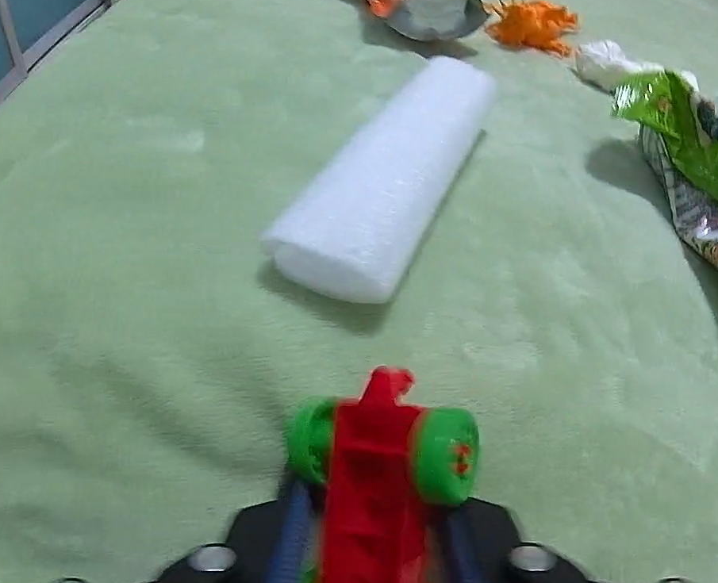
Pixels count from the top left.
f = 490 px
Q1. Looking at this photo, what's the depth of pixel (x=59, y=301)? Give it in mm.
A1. About 133 mm.

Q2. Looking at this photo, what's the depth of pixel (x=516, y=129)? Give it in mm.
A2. About 209 mm.

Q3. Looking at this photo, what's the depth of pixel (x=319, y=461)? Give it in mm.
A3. About 99 mm.

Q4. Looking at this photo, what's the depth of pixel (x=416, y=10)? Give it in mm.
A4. About 243 mm.

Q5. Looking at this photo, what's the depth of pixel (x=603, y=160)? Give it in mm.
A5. About 204 mm.

